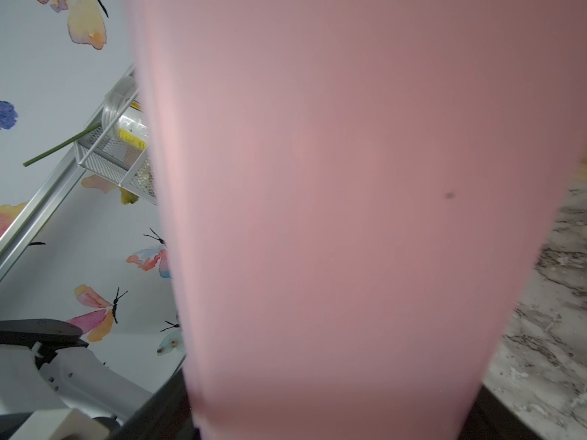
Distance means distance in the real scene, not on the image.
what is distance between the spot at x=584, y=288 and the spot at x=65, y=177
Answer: approx. 701 millimeters
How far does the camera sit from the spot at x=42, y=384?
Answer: approx. 310 millimeters
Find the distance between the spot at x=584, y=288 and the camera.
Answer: approx. 229 millimeters
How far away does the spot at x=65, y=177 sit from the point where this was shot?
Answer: approx. 423 millimeters
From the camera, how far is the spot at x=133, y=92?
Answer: approx. 345 millimeters
